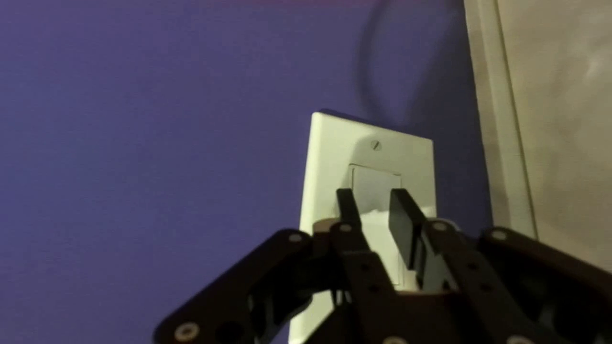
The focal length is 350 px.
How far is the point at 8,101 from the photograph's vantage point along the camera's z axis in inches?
6.52

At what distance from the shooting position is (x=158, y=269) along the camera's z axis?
164mm

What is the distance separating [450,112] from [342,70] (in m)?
0.080

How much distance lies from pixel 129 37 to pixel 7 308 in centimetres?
13.9

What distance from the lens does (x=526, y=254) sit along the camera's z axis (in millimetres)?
109

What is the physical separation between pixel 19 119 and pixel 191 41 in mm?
92

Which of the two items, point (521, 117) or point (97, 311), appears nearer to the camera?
point (97, 311)

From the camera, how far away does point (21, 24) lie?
0.176m

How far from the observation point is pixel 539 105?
21.3cm

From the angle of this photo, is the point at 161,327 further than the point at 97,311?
No

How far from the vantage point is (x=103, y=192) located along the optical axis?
167 millimetres

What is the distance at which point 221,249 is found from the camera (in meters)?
0.174

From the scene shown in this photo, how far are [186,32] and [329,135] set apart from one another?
0.330 feet

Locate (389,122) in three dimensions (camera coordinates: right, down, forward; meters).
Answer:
(0.052, -0.032, 0.222)

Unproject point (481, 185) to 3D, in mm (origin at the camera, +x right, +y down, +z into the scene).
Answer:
(113, 8, 229)

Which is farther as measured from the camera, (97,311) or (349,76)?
(349,76)

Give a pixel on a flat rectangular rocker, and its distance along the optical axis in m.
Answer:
(375, 188), 0.200 m

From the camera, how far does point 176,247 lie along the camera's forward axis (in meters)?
0.169
